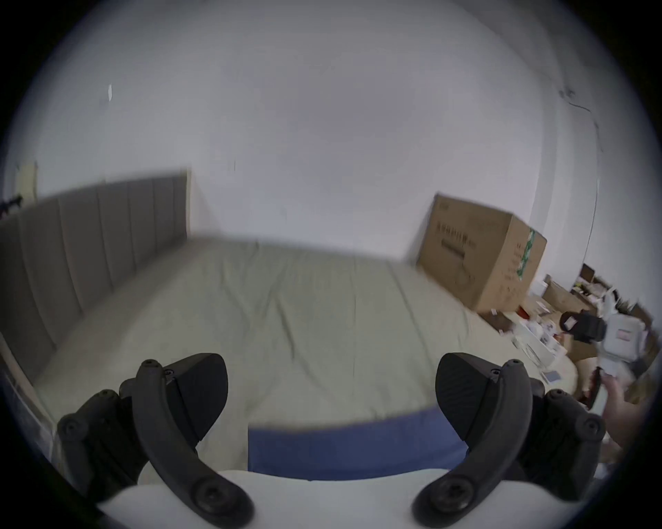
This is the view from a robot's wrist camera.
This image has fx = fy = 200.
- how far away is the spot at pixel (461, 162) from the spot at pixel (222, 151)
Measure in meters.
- ~1.522 meters
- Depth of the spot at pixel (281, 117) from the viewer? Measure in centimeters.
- ~82.8 centimeters
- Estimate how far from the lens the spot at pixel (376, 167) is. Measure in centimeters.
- ~102.4 centimeters
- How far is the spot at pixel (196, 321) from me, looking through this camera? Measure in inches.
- ~16.9 inches
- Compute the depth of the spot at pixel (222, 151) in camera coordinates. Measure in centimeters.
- ~85.1 centimeters
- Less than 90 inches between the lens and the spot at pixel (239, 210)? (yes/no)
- yes
